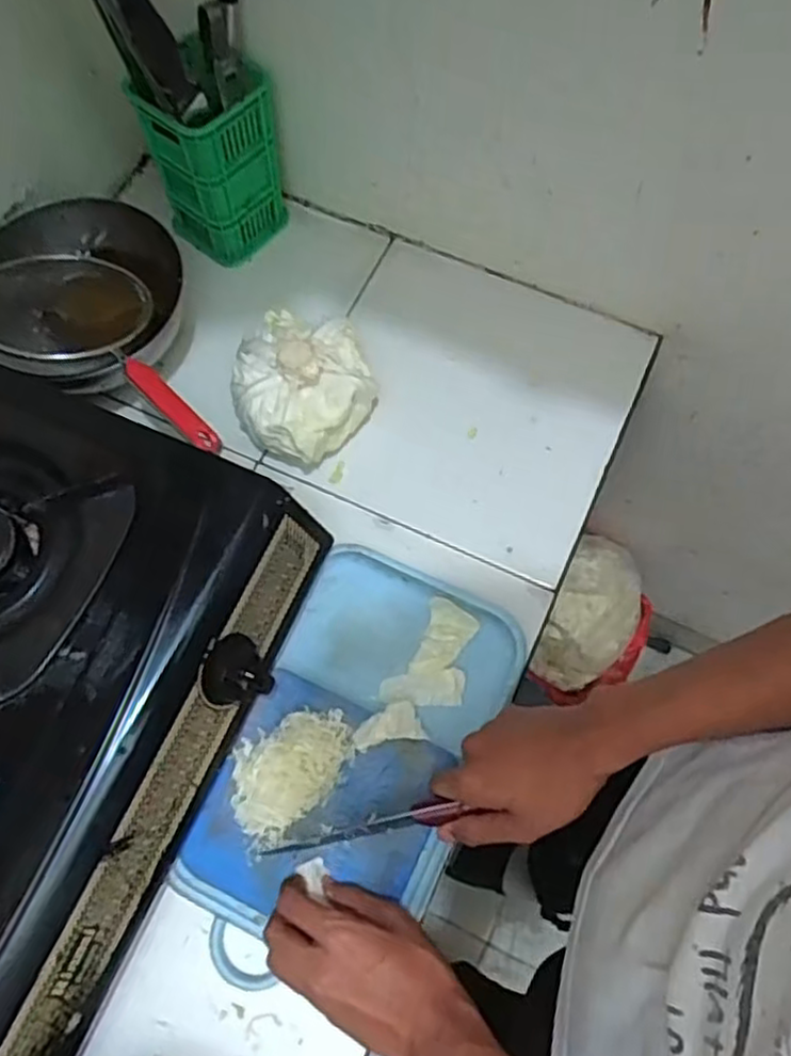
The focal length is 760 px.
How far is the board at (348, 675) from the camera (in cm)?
60.8
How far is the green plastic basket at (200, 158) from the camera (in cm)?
75.6
